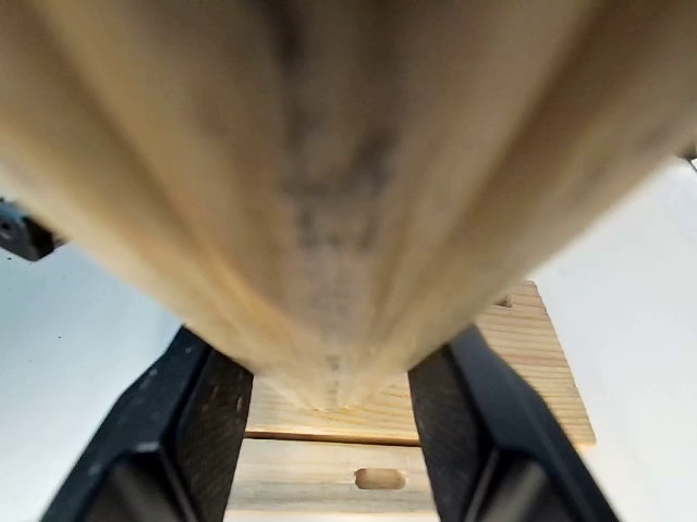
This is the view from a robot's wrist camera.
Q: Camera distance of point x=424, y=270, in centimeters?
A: approx. 5.7cm
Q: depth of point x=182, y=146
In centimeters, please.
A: approx. 4.5cm
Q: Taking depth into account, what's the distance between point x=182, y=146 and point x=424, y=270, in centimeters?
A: approx. 4.1cm
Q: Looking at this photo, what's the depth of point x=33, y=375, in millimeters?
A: approx. 197mm
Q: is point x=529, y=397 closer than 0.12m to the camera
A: yes
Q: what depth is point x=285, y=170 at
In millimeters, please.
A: approx. 46mm
